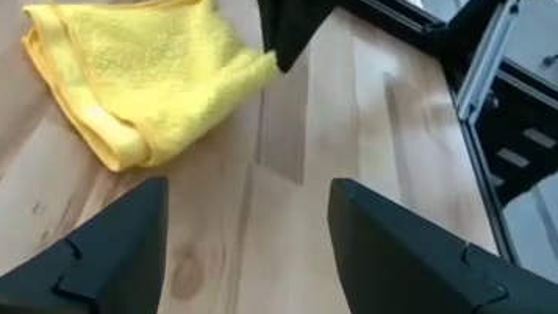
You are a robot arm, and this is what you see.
**The spot at pixel (421, 127) and the spot at pixel (279, 310): which of them is farther from the lens? Answer in JSON.**
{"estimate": "spot at pixel (421, 127)"}

**Which is the closer of the two, the spot at pixel (183, 47) or the spot at pixel (485, 53)? Answer in JSON.**
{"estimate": "spot at pixel (183, 47)"}

**I need to know which is nearer the camera, the spot at pixel (380, 94) or the spot at pixel (102, 280). Answer in JSON.**
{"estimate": "spot at pixel (102, 280)"}

